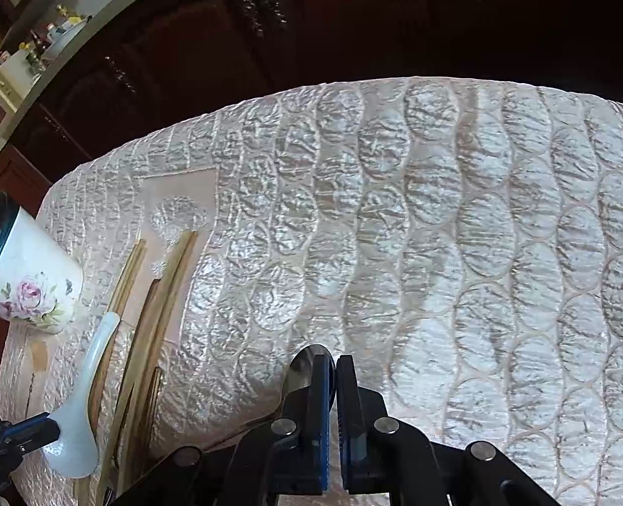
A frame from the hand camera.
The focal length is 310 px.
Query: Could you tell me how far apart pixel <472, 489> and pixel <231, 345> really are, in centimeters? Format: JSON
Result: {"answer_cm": 14.7}
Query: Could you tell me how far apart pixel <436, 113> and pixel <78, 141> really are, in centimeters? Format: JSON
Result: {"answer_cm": 115.2}
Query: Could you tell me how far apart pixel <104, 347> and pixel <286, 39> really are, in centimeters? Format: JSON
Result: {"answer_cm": 63.9}
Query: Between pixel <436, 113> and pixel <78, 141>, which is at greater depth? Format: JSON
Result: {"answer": "pixel <78, 141>"}
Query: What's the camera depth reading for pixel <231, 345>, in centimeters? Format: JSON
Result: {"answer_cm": 16.9}
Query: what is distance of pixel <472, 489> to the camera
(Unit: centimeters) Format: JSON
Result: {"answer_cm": 4.9}
